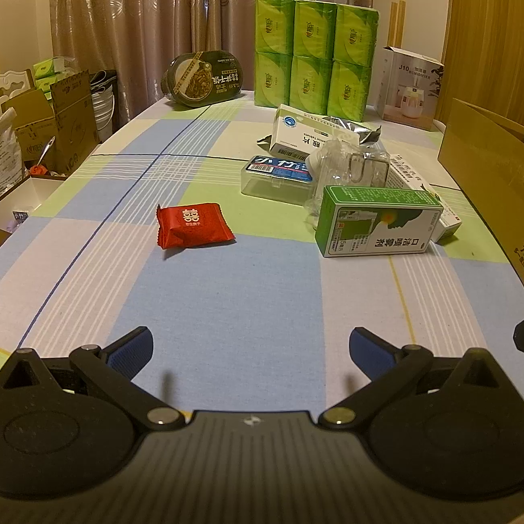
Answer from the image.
- What would the red snack packet near column 193, row 225 measure tip to tip? Report lengths in meters.
- 0.060 m
- When you look at this photo, can you tell me which of the two, the white medicine box near column 306, row 133 or the checked tablecloth near column 217, row 306, is positioned farther away from the camera that took it?
- The white medicine box
- need width of the red snack packet near column 193, row 225
Report lengths in meters.
- 0.039 m
